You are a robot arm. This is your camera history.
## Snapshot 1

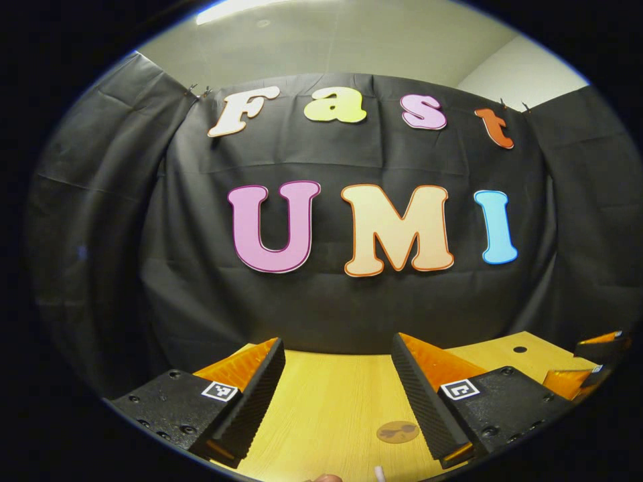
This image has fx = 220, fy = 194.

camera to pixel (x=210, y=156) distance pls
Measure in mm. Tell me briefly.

I'd estimate 711 mm.

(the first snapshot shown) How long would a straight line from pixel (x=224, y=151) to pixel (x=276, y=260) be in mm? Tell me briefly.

Around 526 mm.

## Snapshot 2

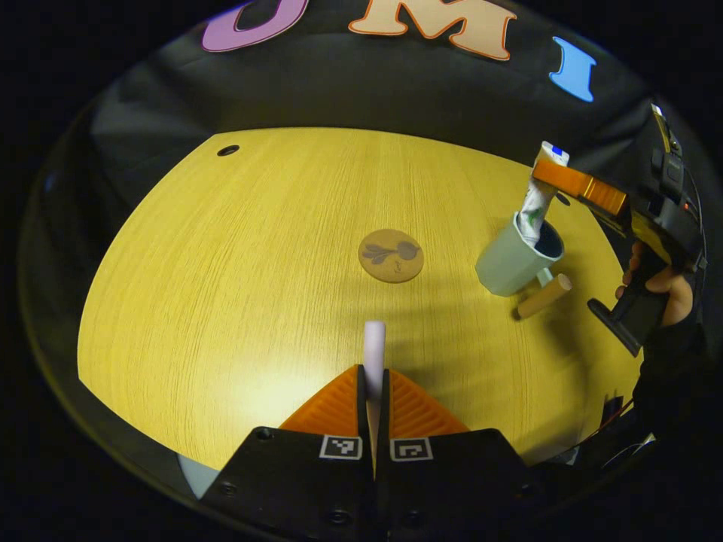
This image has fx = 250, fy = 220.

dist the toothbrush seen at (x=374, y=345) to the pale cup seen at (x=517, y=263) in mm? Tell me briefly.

My estimate is 198 mm.

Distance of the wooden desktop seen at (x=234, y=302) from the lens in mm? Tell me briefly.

About 255 mm from the camera.

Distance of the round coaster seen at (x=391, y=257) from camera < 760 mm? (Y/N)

Y

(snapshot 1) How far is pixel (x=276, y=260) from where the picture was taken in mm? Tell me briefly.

652 mm, roughly.

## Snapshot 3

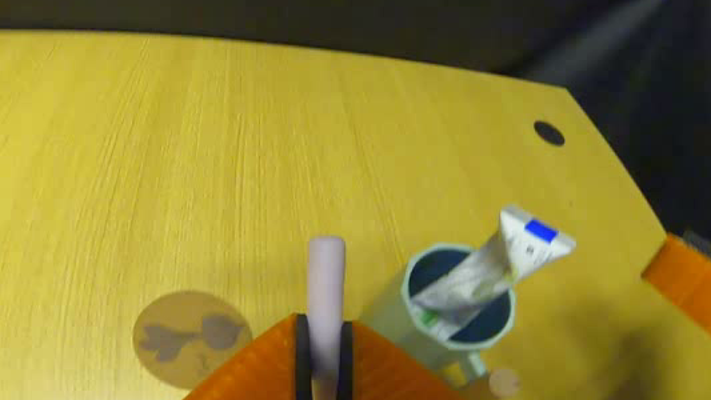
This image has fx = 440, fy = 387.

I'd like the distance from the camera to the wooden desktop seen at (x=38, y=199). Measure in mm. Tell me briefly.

That's 307 mm.

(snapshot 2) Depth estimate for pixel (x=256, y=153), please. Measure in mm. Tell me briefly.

443 mm from the camera.

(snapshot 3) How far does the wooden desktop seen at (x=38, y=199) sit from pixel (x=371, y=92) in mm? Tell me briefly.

It's about 414 mm.

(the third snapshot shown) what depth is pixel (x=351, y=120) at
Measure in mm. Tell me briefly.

Roughly 475 mm from the viewpoint.

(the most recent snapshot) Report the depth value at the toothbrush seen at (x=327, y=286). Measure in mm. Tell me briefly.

Somewhere near 139 mm.

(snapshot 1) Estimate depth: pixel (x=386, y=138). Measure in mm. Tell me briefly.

Somewhere near 652 mm.

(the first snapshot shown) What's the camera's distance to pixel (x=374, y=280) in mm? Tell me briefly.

Somewhere near 616 mm.

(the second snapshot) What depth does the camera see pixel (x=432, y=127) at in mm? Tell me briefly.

I'd say 496 mm.

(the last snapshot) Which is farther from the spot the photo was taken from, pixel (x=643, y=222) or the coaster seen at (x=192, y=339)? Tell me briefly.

The more distant is pixel (x=643, y=222).

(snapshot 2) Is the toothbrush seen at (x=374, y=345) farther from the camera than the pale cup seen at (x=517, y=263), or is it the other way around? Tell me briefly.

The pale cup, it's more distant.

